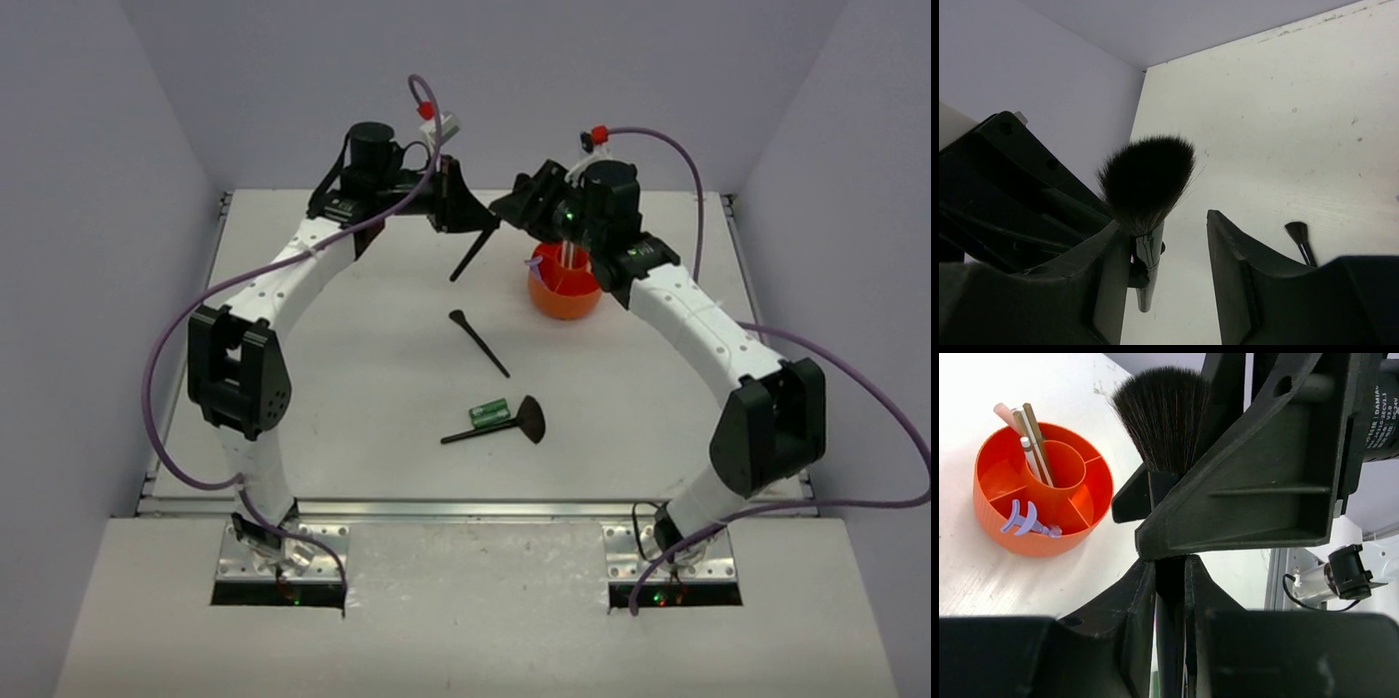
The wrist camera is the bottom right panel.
Input: The orange cup @ (996, 501) vs the black powder brush @ (1164, 414), which is nearer the lens?
Output: the black powder brush
Input: I need to know which is nearer the camera, pixel (1098, 419) or pixel (982, 508).
Output: pixel (982, 508)
Input: Tell me the distance between the camera and pixel (1176, 630).
Output: 14.0 cm
Input: distance between the orange cup @ (996, 501) and pixel (982, 508)?
Output: 2.5 cm
Input: Tell me which of pixel (1140, 503) and pixel (1365, 358) sits nearer to the lens.
Output: pixel (1365, 358)
Input: I'd like to know the distance between pixel (1140, 503) and the black powder brush @ (1164, 414).
Output: 5.5 cm
